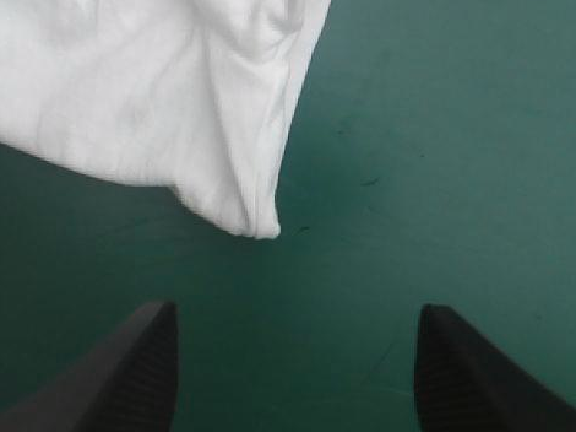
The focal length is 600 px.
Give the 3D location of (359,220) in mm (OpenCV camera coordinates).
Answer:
(27, 2, 229)

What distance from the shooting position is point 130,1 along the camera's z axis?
208 mm

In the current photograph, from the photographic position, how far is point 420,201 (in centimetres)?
22.9

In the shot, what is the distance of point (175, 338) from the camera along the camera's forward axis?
0.122 metres

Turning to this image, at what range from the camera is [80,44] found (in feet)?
0.687

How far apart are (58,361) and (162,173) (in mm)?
84

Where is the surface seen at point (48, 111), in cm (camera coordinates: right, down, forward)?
(-8.4, -3.7, 21.2)

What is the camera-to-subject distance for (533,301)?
0.236m

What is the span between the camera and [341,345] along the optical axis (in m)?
0.237

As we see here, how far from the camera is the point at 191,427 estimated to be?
24.1 centimetres

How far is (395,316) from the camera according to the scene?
0.774 ft

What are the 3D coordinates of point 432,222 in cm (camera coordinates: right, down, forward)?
(5.5, 0.3, 23.0)

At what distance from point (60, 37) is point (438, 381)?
17.2 cm

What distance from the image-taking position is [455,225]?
231 millimetres

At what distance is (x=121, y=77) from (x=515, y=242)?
6.22 inches

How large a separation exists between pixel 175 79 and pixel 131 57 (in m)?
0.017

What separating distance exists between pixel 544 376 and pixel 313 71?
149 mm

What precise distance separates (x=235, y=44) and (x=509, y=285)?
13.7cm
